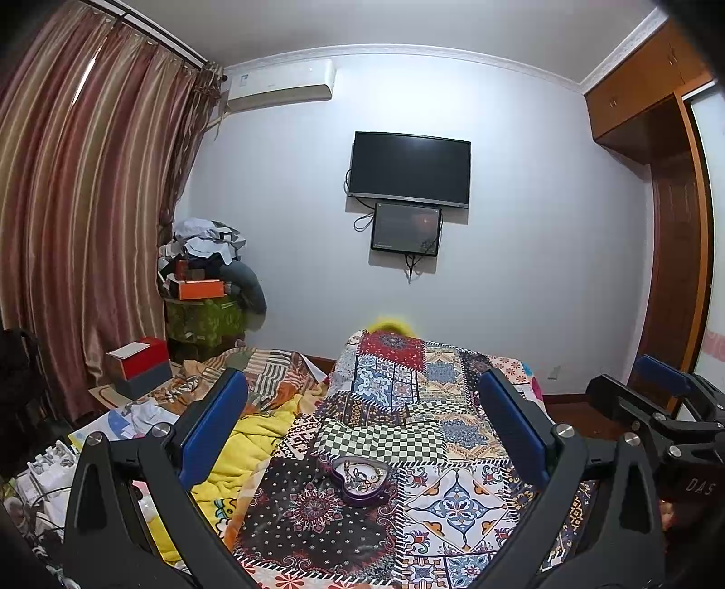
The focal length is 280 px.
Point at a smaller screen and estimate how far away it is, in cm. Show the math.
Position in the image: (406, 228)
Edge pixels: (372, 225), (440, 234)
Size in pixels = sqrt((440 - 372)^2 + (234 - 225)^2) = 69 px
Actual size ≈ 40.4 cm
Depth = focal length * actual size / size in pixels = 280 * 40.4 / 69 = 163.9 cm
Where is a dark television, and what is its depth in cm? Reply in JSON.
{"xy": [410, 168], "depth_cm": 154.5}
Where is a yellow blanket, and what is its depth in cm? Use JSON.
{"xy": [240, 457], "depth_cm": 46.0}
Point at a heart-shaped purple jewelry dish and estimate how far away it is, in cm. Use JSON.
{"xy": [360, 480], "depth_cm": 38.8}
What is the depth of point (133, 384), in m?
0.78
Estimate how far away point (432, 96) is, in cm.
150.4
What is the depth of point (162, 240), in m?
1.66
